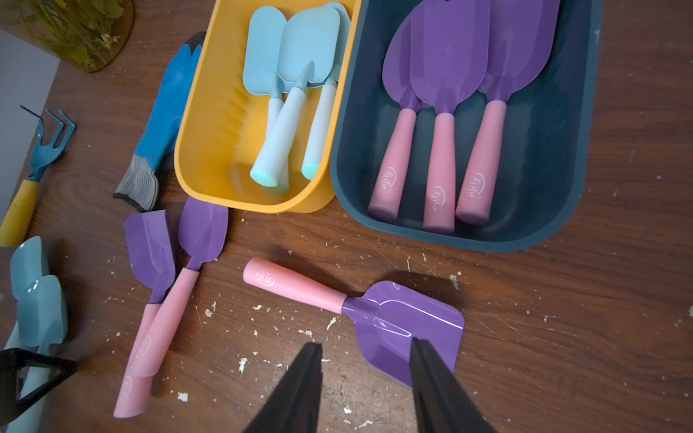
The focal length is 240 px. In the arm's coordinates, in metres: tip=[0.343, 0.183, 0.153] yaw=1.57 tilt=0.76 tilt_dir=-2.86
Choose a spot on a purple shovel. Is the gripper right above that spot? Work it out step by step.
Purple shovel: pixel (409, 322)
Going straight down, the gripper lands at: (395, 319)
Error right in the picture ~ 0.012 m
Error up in the picture ~ -0.002 m
Picture right, in the arm's axes = (cos(yaw), sin(yaw)) = (cos(1.57), sin(1.57)) = (0.001, 1.000)
Picture up, in the arm's axes = (-sin(yaw), cos(yaw)) = (-1.000, 0.001)
Move = error right * picture right + error up * picture up = 0.012 * (0.001, 1.000) + (-0.002) * (-1.000, 0.001) = (0.002, 0.012) m
Goal = tip + move = (0.343, 0.183) + (0.002, 0.012) = (0.345, 0.195) m
Distance to move = sqrt(0.002**2 + 0.012**2) = 0.012 m
Lined up (within 0.02 m)? 0.012 < 0.02, so yes
